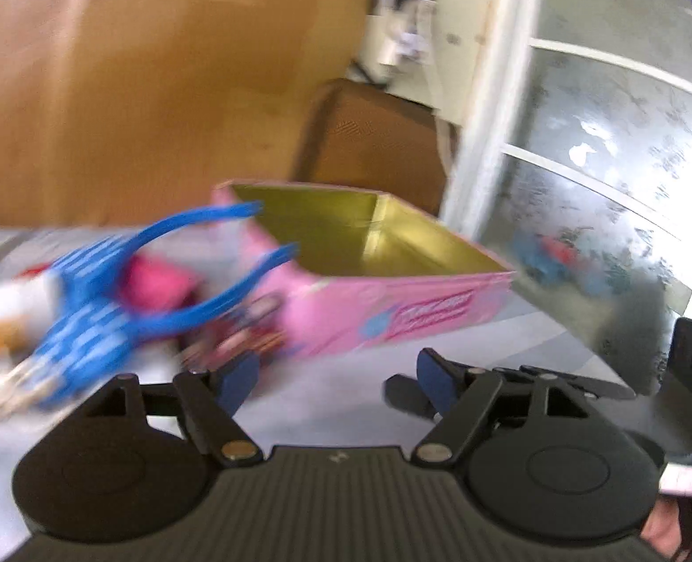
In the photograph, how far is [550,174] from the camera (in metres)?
0.57

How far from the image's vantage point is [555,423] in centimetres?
6.3

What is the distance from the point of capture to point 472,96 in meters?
0.63

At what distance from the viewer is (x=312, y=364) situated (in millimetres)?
264

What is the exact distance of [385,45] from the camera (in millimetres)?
463

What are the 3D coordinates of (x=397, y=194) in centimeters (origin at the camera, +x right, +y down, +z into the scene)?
(10.1, -17.0, 63.8)

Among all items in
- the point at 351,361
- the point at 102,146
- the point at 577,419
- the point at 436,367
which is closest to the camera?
the point at 577,419

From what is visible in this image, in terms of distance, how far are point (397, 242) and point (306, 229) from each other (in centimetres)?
16.4

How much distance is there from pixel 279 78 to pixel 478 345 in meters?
0.45

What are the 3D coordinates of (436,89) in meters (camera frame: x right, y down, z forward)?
(0.186, -0.389, 0.579)

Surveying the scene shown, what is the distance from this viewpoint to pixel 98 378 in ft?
0.47

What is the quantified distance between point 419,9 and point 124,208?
575 mm

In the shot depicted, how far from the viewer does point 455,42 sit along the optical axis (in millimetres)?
541

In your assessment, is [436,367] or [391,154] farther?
[391,154]

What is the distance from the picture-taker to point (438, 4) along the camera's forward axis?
18.65 inches

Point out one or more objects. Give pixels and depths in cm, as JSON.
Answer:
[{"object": "counter", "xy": [344, 391], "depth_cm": 24.6}]

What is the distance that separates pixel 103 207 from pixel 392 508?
0.52 m

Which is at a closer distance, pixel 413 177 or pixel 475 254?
pixel 475 254
